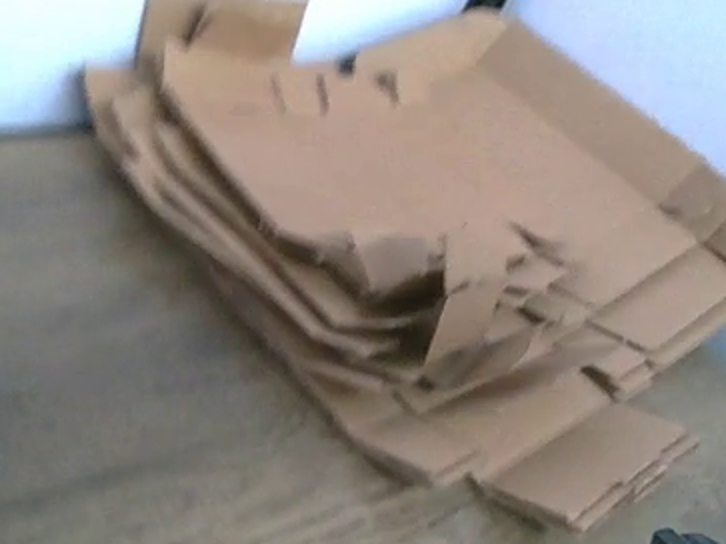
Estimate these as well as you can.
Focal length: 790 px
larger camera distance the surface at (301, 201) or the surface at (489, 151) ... the surface at (489, 151)
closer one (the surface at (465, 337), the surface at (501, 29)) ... the surface at (465, 337)
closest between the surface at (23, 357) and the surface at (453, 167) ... the surface at (23, 357)
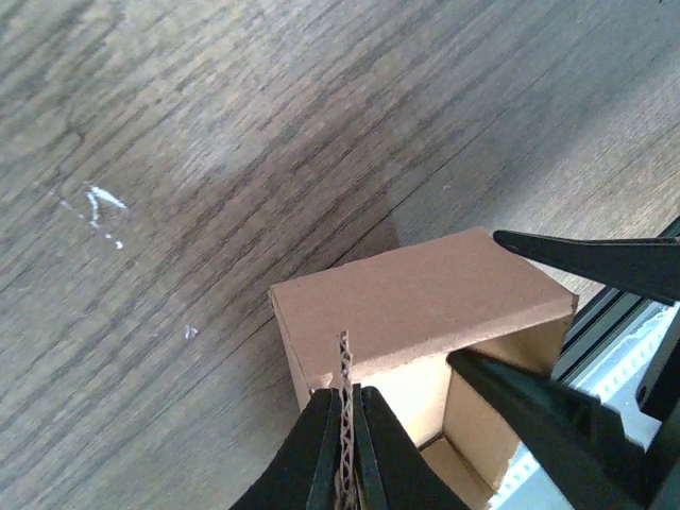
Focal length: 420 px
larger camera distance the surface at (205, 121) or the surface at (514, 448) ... the surface at (514, 448)
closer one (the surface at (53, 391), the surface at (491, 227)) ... the surface at (53, 391)
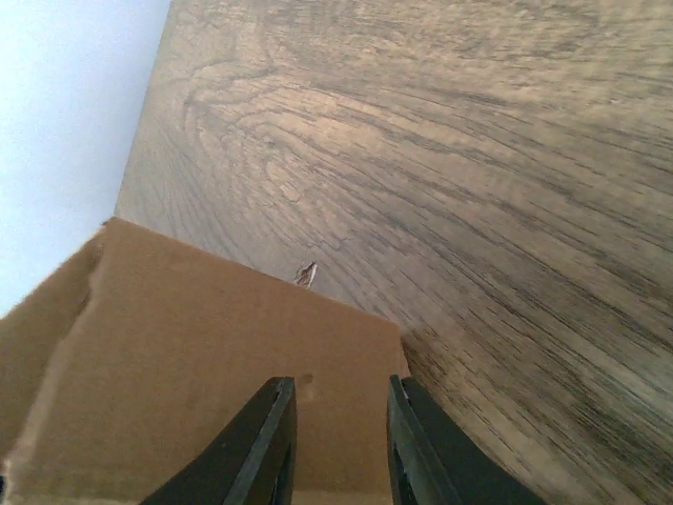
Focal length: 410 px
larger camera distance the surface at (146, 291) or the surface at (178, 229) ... the surface at (178, 229)
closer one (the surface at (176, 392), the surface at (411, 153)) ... the surface at (176, 392)
